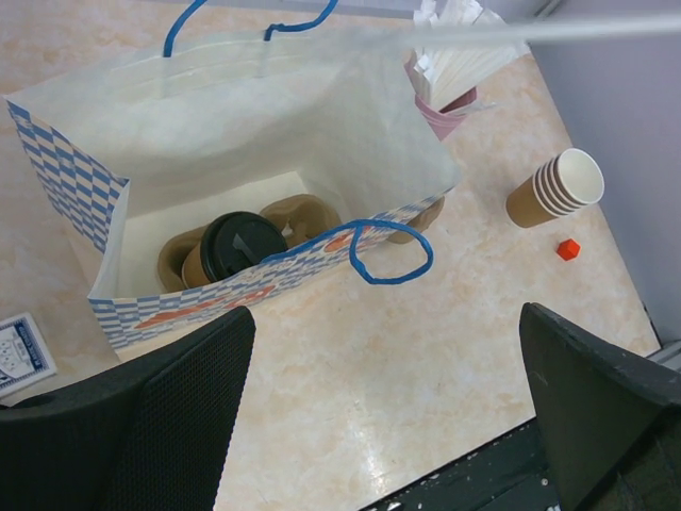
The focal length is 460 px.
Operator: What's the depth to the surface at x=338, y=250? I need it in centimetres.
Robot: Maybe 38.8 centimetres.
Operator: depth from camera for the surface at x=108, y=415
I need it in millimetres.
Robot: Roughly 76 millimetres.
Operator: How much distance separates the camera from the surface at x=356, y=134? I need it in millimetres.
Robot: Depth: 458 millimetres.
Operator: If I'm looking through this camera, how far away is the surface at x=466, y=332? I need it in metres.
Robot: The surface at x=466, y=332 sits about 0.657 metres away.
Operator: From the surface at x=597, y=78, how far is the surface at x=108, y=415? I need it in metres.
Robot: Roughly 1.040 metres.
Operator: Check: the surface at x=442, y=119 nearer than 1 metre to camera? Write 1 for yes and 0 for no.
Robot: 1
